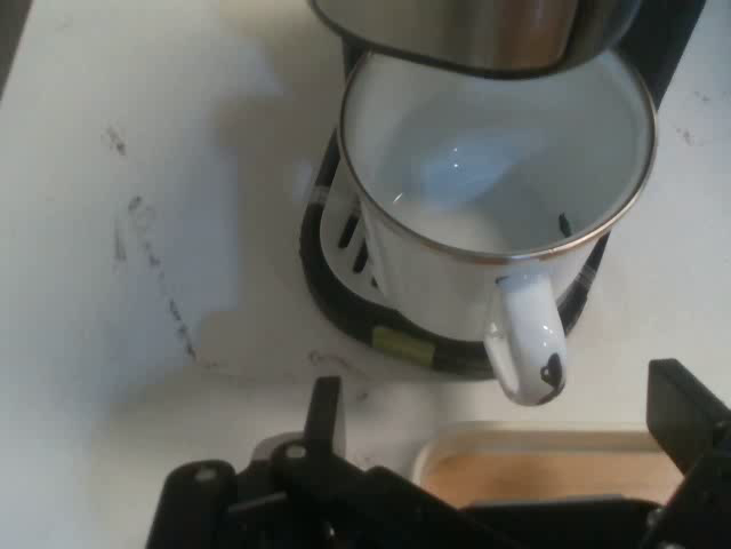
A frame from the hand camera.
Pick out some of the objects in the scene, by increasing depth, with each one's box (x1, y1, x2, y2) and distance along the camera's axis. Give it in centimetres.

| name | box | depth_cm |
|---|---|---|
| wooden tray | [412, 422, 682, 508] | 24.9 |
| white enamel mug | [338, 53, 656, 405] | 26.2 |

